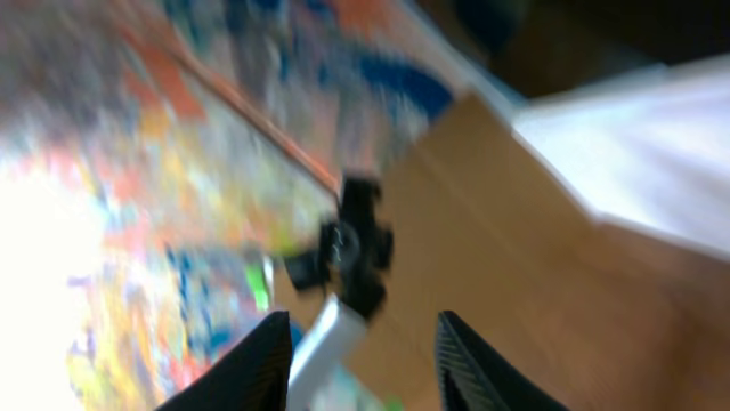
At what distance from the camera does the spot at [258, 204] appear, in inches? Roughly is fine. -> 42 in
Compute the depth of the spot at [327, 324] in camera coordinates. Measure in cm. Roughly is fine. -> 54 cm
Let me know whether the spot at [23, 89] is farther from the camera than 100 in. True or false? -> false
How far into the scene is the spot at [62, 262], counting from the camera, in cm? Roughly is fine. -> 112 cm
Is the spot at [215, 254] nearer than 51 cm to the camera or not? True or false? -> false
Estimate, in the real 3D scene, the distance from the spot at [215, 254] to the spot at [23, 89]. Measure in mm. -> 699 mm
